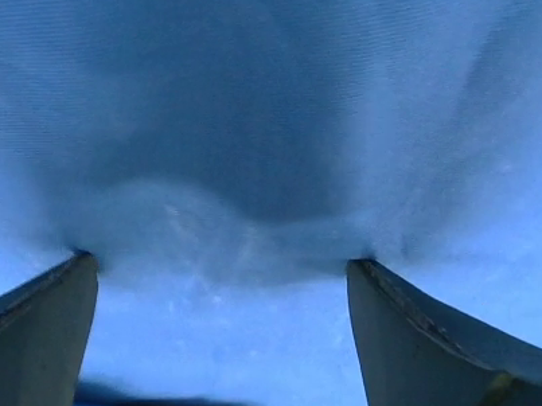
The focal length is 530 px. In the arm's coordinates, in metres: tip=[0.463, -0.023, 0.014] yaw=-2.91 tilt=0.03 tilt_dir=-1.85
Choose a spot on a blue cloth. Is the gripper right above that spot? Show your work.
Blue cloth: pixel (225, 84)
Spot straight below the gripper: (221, 260)
Error right in the picture ≈ 0.003 m
Error up in the picture ≈ 0.066 m
Picture right, in the arm's axes = (cos(yaw), sin(yaw)) = (cos(-2.91), sin(-2.91)) = (-0.973, -0.230)
Picture up, in the arm's axes = (-sin(yaw), cos(yaw)) = (0.230, -0.973)
Move = error right × picture right + error up × picture up = 0.003 × (-0.973, -0.230) + 0.066 × (0.230, -0.973) = (0.012, -0.065) m
Goal = tip + move = (0.463, -0.023) + (0.012, -0.065) = (0.475, -0.088) m
Length of the move = √(0.012² + (-0.065)²) = 0.066 m
Lined up (within 0.02 m)? 0.066 ≥ 0.02, so no
